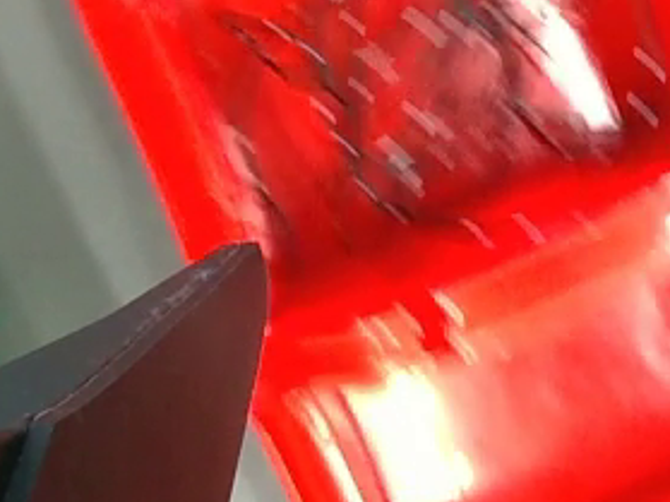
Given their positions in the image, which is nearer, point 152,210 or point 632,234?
point 632,234

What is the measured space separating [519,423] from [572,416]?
19 mm

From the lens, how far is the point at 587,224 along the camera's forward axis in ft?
0.788

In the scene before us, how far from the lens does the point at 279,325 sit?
10.26 inches

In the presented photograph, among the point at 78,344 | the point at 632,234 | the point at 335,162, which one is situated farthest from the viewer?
the point at 335,162

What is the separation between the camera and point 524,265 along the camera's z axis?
24.0 centimetres

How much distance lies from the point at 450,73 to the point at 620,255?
0.303 ft

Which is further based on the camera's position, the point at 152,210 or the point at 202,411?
the point at 152,210

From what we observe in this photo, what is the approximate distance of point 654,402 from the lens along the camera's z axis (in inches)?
12.67

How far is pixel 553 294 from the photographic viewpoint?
0.240 meters

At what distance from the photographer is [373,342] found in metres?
0.243

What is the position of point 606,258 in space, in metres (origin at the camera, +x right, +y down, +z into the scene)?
(0.071, 0.002, 0.240)

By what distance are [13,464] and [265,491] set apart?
25.5 centimetres

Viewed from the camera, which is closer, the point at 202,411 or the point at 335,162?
the point at 202,411

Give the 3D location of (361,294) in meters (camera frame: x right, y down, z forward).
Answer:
(0.008, 0.011, 0.252)

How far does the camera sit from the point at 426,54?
0.299 m

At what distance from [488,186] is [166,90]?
0.107 metres

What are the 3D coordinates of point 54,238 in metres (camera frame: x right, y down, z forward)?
(-0.087, -0.005, 0.310)

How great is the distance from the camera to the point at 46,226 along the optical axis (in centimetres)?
30.9

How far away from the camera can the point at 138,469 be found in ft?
0.337

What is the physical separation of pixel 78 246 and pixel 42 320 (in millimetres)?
26

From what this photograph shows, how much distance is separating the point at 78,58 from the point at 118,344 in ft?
0.706

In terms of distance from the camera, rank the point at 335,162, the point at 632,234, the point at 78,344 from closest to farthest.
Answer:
the point at 78,344, the point at 632,234, the point at 335,162
